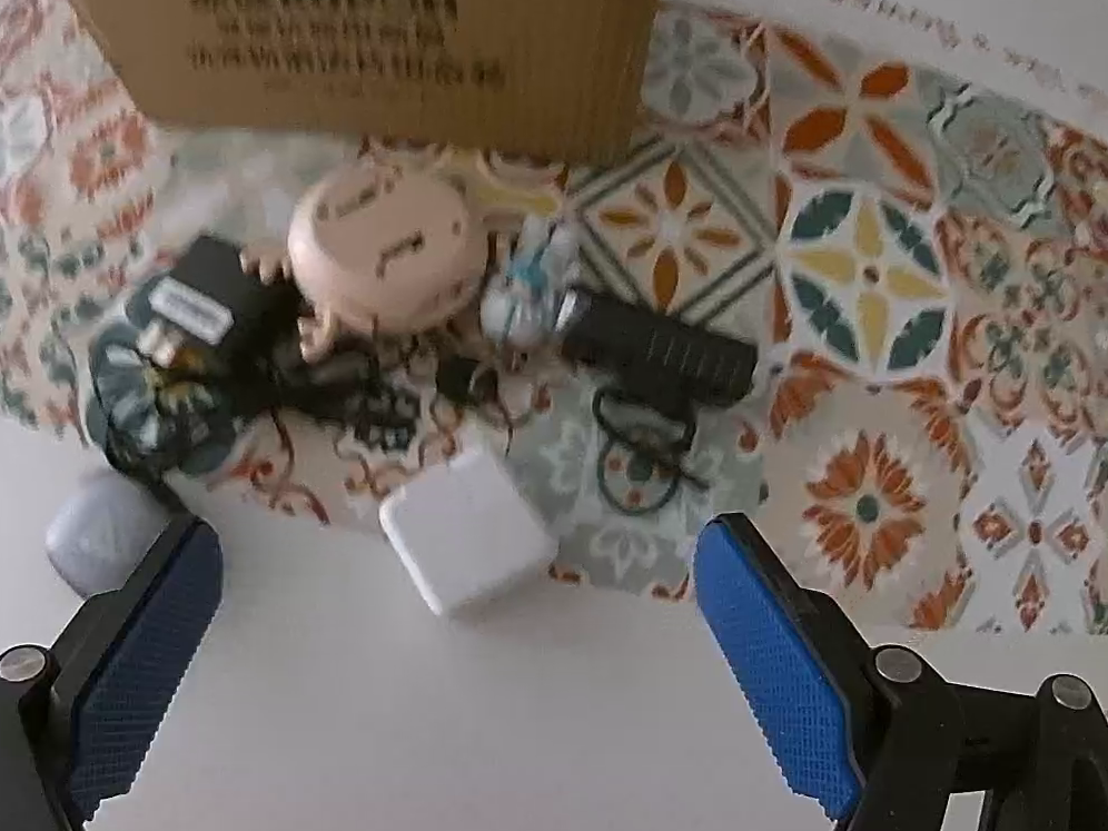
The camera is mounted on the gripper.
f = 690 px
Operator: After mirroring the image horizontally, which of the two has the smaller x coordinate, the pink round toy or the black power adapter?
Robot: the pink round toy
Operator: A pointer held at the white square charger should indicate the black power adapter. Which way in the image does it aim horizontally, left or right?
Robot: left
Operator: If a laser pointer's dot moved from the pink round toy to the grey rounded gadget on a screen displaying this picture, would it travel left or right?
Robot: left
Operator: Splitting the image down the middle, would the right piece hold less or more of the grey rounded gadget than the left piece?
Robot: less
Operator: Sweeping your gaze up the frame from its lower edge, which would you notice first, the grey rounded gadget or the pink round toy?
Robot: the grey rounded gadget
